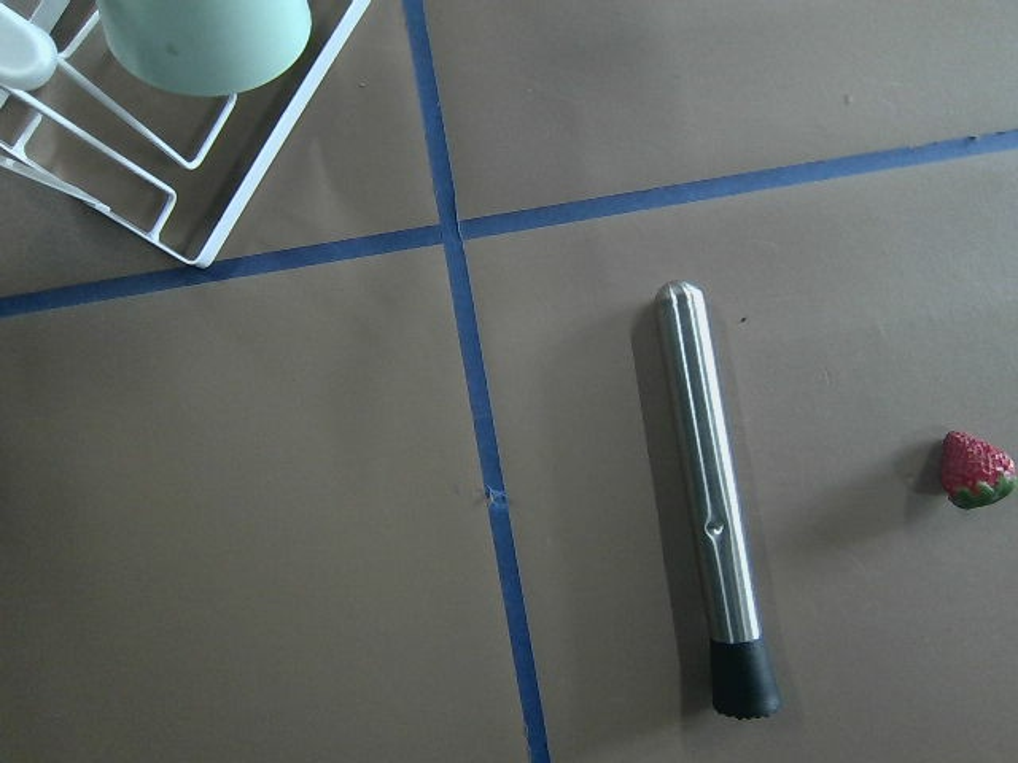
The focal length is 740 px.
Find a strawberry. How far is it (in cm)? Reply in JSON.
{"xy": [977, 469], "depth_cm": 34.4}
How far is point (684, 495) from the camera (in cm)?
36.7
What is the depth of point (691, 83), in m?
0.367
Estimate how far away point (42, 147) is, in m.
0.361
